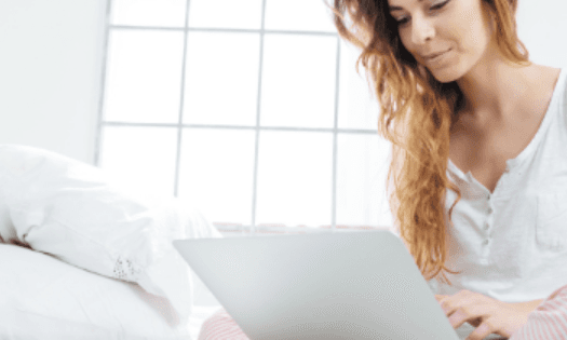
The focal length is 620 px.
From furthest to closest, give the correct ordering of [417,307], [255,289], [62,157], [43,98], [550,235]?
[43,98] → [62,157] → [550,235] → [255,289] → [417,307]

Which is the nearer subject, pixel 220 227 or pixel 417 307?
pixel 417 307

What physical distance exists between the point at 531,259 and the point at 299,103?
212 centimetres

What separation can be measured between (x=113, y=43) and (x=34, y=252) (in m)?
2.20

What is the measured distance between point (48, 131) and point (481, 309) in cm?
243

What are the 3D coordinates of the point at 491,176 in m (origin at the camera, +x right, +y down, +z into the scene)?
(0.36, 0.01, 1.05)

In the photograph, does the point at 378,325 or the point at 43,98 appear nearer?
the point at 378,325

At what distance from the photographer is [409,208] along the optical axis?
114 centimetres

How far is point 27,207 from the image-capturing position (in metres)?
1.00

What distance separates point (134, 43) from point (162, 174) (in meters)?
0.65

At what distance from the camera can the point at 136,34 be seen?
119 inches

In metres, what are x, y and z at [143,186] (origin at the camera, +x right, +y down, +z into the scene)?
(-0.25, 0.03, 1.10)

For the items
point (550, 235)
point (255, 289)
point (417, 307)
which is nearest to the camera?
point (417, 307)

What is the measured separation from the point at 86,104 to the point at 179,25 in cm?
60

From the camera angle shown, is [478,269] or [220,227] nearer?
[478,269]

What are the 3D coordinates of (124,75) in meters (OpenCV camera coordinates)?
(-0.76, -0.46, 3.01)

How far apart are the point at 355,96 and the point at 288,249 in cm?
249

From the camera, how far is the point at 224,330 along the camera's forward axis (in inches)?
36.0

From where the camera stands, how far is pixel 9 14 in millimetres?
2785

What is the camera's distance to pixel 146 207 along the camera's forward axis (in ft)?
3.41

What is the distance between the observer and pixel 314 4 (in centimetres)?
305

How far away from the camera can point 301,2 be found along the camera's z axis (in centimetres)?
306

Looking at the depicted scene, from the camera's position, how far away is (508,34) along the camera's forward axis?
1.08 m
